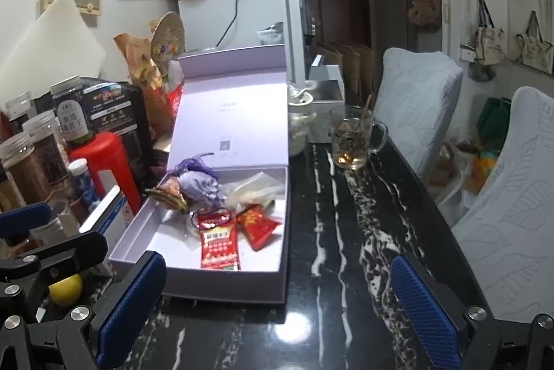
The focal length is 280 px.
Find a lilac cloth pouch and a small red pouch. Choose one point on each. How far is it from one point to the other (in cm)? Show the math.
Lilac cloth pouch: pixel (201, 186), depth ≈ 40.0 cm
Small red pouch: pixel (257, 225), depth ≈ 38.8 cm
Difference in the image plane ≈ 10.0 cm
Depth difference = 40.0 - 38.8 = 1.2 cm
Total distance = sqrt(difference in the image plane^2 + depth difference^2) = sqrt(10.0^2 + 1.2^2) = 10.1 cm
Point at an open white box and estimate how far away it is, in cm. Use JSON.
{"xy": [139, 229], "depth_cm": 37.7}
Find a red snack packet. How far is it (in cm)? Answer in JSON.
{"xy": [219, 243], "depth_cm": 37.0}
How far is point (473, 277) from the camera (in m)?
0.285
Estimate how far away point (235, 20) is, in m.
1.012
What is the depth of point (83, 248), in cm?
11.1
